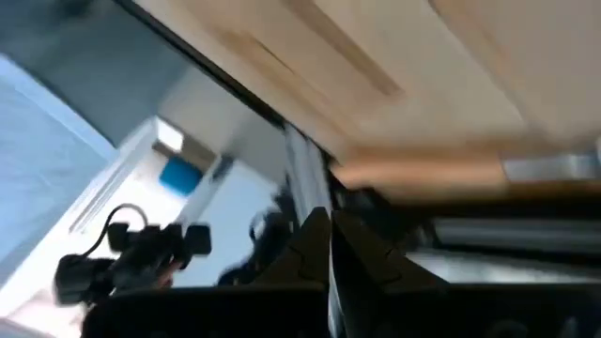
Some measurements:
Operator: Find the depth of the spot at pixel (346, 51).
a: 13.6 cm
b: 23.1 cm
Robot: a
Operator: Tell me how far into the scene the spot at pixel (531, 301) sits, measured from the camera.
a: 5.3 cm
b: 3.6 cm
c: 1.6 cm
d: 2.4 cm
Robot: b
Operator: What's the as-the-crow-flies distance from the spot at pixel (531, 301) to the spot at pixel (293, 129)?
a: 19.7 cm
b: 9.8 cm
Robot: a
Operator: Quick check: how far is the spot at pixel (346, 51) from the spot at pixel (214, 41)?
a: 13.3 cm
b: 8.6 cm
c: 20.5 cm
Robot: b
